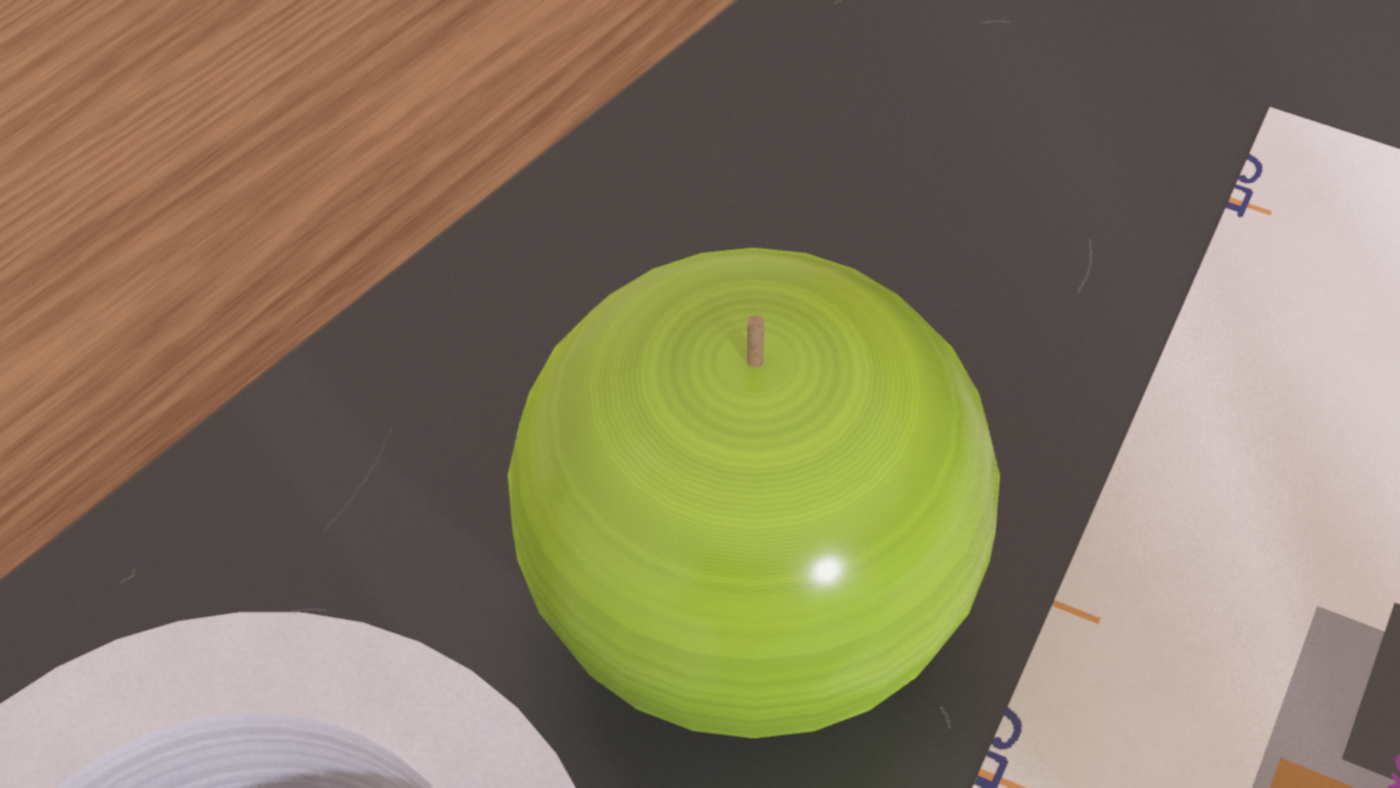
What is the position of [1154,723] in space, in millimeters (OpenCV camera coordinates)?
(79, 57, 374)

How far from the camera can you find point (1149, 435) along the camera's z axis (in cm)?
40.8

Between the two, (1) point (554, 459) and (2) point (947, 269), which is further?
(2) point (947, 269)

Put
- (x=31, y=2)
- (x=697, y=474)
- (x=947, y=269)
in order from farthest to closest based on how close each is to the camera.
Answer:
(x=31, y=2)
(x=947, y=269)
(x=697, y=474)

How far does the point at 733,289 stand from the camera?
0.338 metres

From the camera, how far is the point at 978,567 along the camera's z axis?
34.3 cm

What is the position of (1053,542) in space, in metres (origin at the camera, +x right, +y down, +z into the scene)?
(0.065, 0.027, 0.395)

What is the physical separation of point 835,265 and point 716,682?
2.83 inches

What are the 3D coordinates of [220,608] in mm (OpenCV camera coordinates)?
(-87, 39, 390)

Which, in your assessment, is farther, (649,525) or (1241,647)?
(1241,647)

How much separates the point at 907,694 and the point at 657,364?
0.086 m

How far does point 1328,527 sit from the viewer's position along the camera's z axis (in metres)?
0.396

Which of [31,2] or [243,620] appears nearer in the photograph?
[243,620]

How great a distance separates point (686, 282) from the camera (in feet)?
1.123

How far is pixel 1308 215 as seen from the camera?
1.435 feet

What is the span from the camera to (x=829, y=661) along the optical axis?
0.329 meters

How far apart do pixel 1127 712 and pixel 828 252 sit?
0.113 metres

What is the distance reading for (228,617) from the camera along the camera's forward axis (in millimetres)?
334

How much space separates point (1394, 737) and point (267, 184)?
53.59 inches

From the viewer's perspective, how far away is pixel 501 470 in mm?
406

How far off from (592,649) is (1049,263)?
5.64 inches

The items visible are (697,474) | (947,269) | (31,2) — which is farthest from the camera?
(31,2)

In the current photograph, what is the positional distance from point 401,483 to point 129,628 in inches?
2.19
